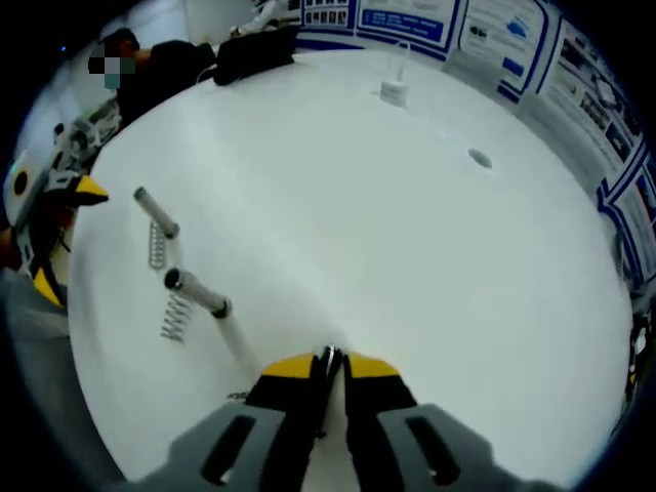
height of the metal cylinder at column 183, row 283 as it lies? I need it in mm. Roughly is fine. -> It stands 58 mm high.
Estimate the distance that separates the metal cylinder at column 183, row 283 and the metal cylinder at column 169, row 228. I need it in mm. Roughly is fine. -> Close to 102 mm.
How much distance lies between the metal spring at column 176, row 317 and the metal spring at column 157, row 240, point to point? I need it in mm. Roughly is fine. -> Looks like 81 mm.
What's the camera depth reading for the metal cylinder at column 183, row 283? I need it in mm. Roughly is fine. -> 83 mm from the camera.
